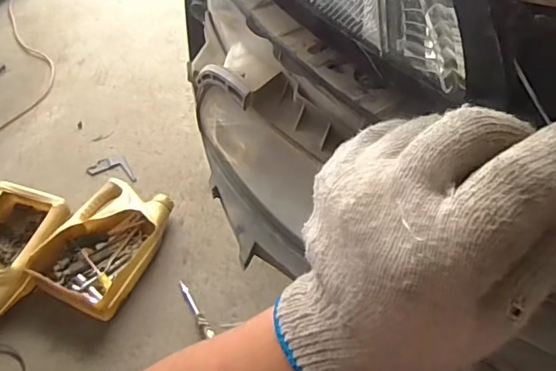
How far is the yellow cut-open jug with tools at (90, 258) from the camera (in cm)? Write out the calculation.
Endpoints: (163, 194), (81, 313)
True size ≈ 33.1 cm
Size in the image = √((163 − 81)² + (313 − 194)²) = 145 px
Focal length ≈ 480 px
Depth = focal length × true size / size in the image = 480 × 33.1 / 145 = 109.6 cm
